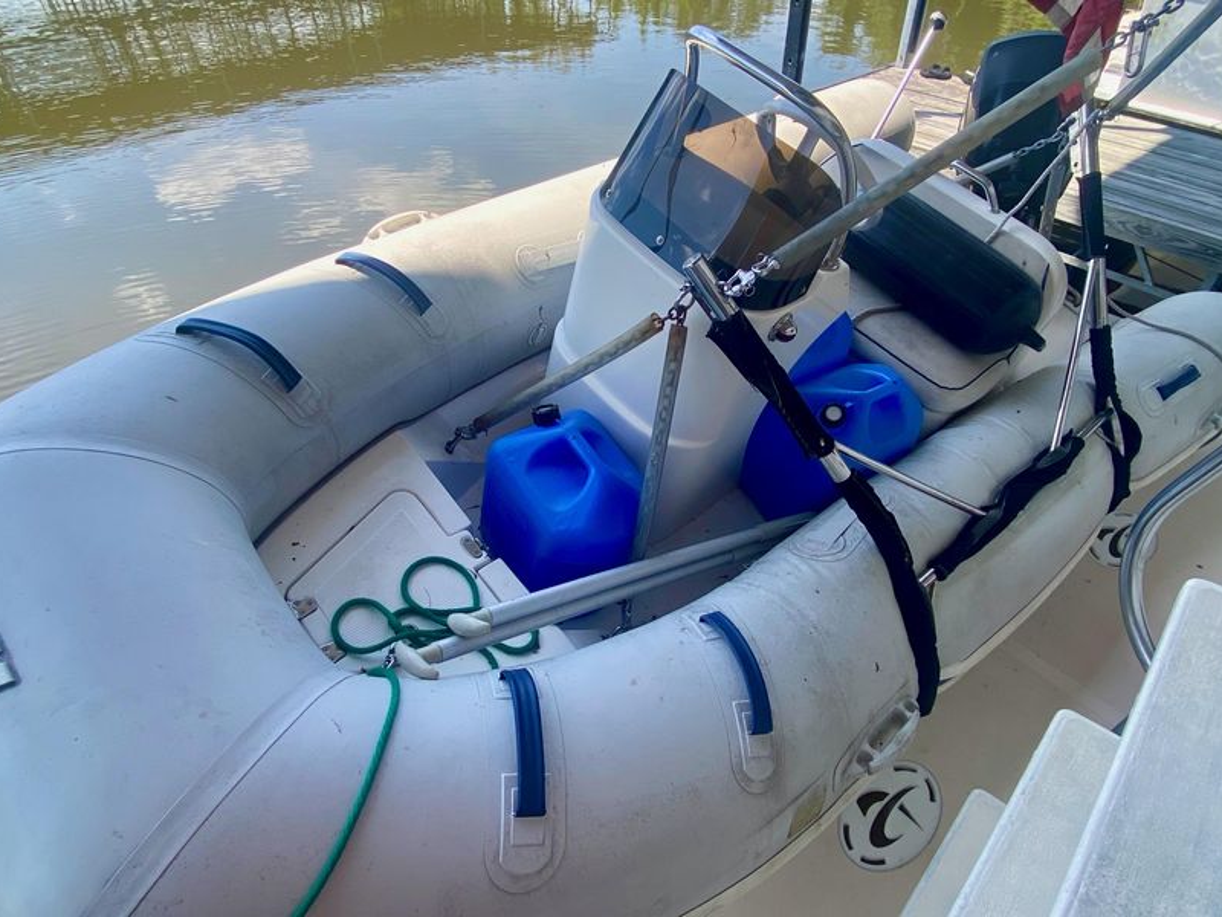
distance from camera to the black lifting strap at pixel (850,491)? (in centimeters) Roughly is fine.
168 cm.

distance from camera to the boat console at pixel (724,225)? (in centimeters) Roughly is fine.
180 cm.

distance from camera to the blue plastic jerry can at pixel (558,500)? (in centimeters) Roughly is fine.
184 cm.

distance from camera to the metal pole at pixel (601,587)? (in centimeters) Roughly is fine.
177 cm.

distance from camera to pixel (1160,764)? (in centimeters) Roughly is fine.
87 cm.

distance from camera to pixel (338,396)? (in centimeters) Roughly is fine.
199 cm.

